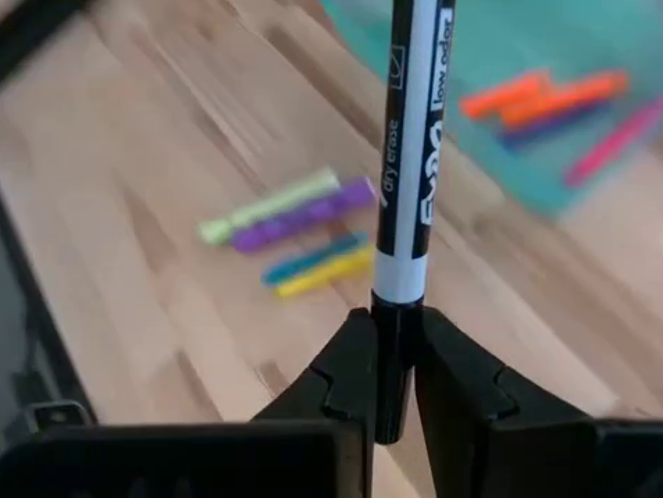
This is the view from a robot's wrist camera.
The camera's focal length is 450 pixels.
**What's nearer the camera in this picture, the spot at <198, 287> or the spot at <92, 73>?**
the spot at <198, 287>

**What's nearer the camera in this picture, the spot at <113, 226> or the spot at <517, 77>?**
the spot at <517, 77>

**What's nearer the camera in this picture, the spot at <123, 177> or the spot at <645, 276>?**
the spot at <645, 276>

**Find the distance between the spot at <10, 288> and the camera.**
44.3 cm

